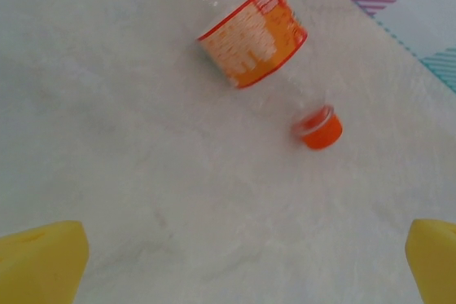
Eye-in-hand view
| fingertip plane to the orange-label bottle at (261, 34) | 4.4 inches. |
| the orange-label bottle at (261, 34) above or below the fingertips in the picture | Above. |
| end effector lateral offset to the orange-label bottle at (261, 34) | Right 0.4 inches. |
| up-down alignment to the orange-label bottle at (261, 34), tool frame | Up 1.4 inches. |
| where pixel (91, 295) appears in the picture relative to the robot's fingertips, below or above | Below. |
